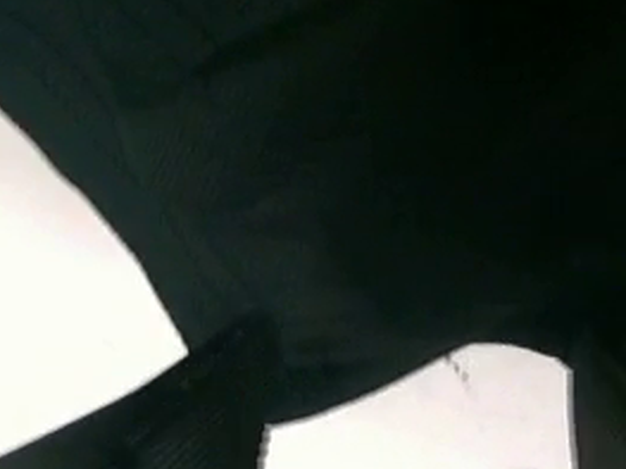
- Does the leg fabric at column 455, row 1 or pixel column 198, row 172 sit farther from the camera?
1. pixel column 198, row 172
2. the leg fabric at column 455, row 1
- 1
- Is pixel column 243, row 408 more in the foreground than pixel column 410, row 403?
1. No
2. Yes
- 2
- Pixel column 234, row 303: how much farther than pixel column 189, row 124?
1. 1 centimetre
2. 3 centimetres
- 2
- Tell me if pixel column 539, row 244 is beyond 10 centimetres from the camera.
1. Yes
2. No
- 1
